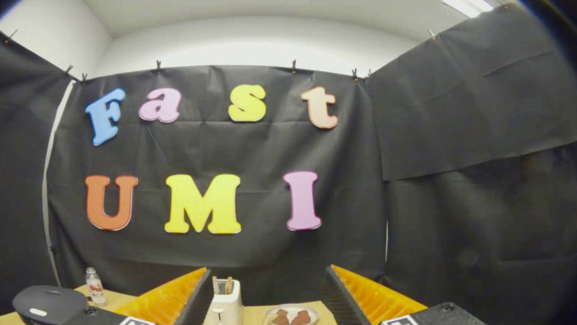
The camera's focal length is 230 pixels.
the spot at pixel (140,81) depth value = 1034 millimetres
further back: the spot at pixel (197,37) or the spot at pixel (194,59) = the spot at pixel (197,37)
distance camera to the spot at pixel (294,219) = 1020 millimetres
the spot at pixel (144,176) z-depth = 928 millimetres
